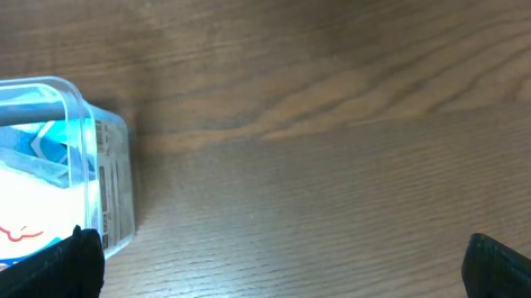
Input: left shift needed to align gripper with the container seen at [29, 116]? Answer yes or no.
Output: Yes
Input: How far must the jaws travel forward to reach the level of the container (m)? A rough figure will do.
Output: Approximately 0.18 metres
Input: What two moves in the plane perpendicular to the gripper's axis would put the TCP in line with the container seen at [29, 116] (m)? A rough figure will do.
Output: Left 0.19 metres; down 0.03 metres
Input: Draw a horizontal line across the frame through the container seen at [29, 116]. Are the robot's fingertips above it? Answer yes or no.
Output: No
